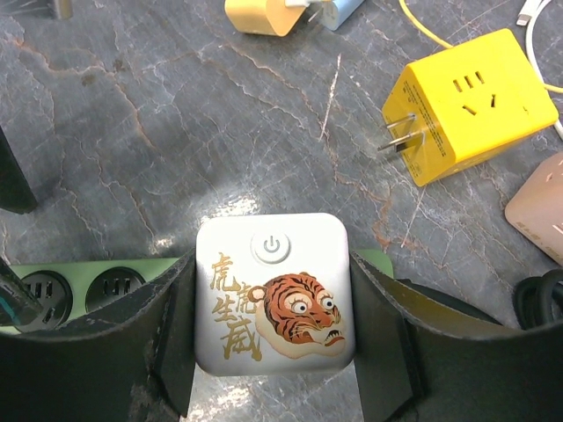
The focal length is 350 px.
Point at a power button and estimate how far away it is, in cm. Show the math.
Position in the image: (270, 246)
Endpoints: (252, 247), (289, 247)
Size in the image = 289 - 252 = 37 px
Real size ≈ 1.3 cm
Distance = focal length * real size / size in the image = 350 * 1.3 / 37 = 12.3 cm
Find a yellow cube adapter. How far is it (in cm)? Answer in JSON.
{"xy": [460, 105], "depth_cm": 17.5}
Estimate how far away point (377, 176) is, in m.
0.231
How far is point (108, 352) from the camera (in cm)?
6.5
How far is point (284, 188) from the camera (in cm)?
23.1
